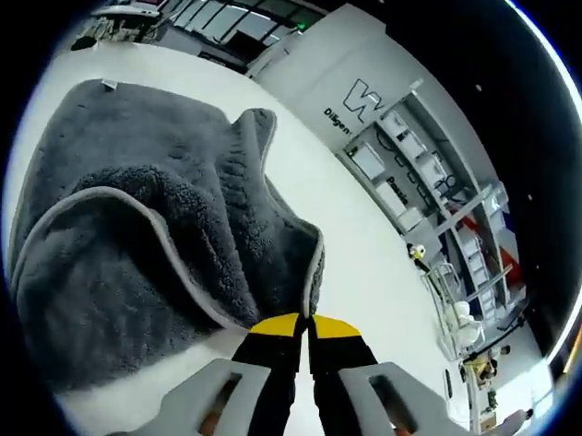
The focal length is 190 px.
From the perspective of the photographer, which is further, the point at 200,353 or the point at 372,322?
the point at 372,322

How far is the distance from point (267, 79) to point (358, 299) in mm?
2948

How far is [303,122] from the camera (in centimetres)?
256.3

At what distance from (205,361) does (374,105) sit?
2.884m

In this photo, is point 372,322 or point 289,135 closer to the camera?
point 372,322

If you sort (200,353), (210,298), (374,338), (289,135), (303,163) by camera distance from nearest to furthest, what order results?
(200,353), (210,298), (374,338), (303,163), (289,135)

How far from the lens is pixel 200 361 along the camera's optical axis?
8.6cm

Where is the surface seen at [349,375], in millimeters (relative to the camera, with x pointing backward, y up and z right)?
(-48, -53, 19)

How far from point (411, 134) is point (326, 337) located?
236.7 cm

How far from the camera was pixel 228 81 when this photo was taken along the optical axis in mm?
571

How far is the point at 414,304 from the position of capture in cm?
45.1

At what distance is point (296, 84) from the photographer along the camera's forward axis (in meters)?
2.221

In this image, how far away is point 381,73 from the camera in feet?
6.335

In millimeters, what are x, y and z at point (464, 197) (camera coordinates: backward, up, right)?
(-2076, 349, 2610)

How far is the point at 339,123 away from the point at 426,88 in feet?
4.825

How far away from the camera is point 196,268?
0.118 meters

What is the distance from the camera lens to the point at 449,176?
2.091 m

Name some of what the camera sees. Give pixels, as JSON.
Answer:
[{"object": "small white tag", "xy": [109, 84]}, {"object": "towel", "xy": [151, 227]}]
